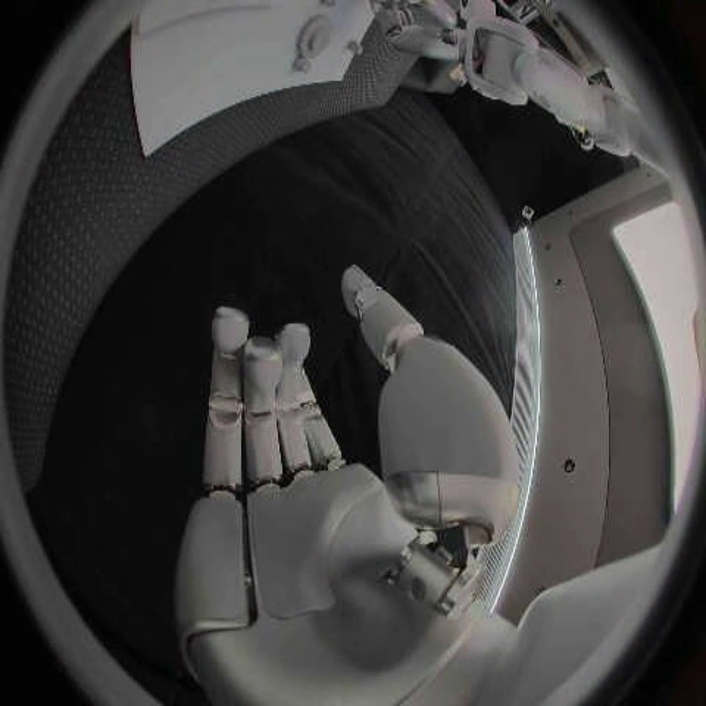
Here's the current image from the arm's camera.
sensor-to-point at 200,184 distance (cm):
20.0
